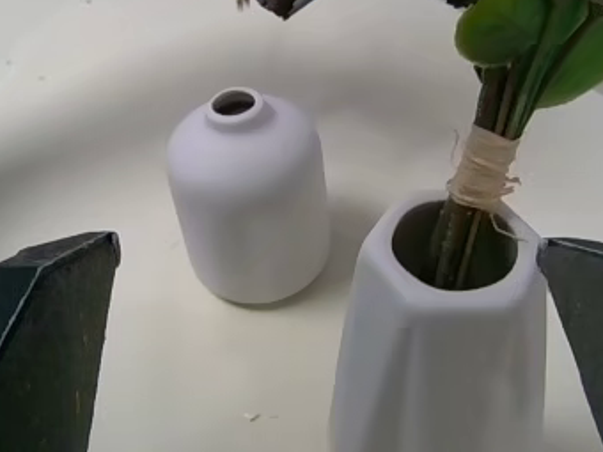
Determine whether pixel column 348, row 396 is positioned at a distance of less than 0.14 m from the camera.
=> no
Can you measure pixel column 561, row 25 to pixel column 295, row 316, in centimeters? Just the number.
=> 21.1
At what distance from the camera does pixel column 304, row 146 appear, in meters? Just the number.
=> 0.296
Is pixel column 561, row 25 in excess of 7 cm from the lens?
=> yes
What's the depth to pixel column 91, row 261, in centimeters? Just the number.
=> 9.3
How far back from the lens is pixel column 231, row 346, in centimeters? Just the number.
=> 32.2
